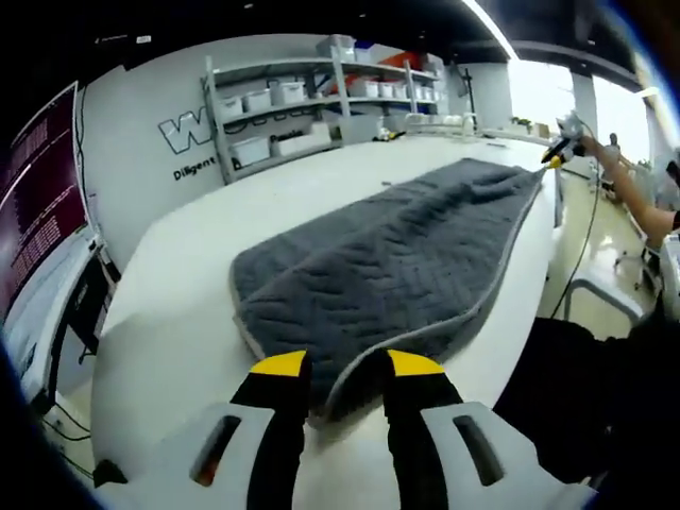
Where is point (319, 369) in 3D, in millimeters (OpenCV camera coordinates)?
(-16, 72, 128)

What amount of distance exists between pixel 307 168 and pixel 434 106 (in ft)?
15.32

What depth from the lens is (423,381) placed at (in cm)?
8.2

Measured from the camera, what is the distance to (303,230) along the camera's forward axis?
32.9 centimetres

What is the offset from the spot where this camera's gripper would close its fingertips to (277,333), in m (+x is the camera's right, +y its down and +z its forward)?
(-0.044, 0.004, 0.020)

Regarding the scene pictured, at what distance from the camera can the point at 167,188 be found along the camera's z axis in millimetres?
1866

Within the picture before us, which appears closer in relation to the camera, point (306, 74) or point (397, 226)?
point (397, 226)

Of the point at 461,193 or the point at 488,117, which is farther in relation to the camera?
the point at 488,117

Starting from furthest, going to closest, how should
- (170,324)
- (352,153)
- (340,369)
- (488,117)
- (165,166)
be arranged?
(488,117) > (165,166) > (352,153) > (170,324) > (340,369)

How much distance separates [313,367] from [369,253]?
0.12 metres

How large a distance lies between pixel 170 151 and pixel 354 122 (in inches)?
84.73

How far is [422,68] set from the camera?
11.430ft

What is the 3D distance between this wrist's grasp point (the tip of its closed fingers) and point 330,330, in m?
0.03

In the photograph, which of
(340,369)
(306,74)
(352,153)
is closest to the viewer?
(340,369)

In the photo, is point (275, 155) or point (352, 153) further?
point (275, 155)

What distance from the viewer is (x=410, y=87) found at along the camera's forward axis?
2.82m

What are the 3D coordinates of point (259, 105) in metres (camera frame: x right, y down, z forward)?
(-0.889, -1.560, 1.864)

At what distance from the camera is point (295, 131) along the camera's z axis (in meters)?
2.68

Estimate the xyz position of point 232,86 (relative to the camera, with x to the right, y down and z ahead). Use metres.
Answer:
(-1.365, -2.039, 1.909)

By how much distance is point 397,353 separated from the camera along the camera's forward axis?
0.342 ft

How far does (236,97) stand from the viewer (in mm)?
1679

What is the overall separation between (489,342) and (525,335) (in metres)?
0.03

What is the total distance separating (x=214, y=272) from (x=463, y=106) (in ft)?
19.90

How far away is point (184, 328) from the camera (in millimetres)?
190

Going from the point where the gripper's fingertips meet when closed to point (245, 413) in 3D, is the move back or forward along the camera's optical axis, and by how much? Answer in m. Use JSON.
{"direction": "back", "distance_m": 0.060}

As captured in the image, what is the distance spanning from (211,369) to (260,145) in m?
2.50

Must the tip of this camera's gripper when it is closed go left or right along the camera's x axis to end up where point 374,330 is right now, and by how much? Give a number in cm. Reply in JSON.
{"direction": "right", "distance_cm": 2.4}
